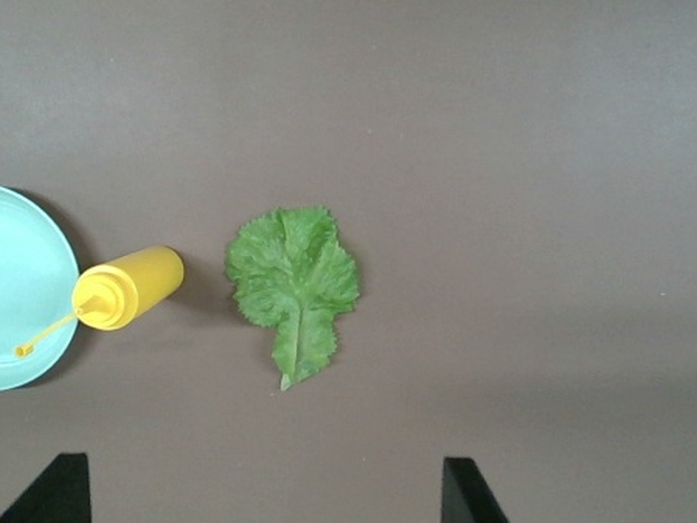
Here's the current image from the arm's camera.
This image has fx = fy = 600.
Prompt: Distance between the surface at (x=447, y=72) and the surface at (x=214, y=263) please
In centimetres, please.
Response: 27.3 cm

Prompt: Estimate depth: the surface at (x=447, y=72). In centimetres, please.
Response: 53.4 cm

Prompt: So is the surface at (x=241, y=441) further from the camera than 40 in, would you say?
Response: No

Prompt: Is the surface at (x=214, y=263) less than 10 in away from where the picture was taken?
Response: No

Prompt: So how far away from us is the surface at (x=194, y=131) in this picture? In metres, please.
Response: 0.541 m

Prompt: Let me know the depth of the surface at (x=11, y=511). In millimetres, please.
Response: 118 mm

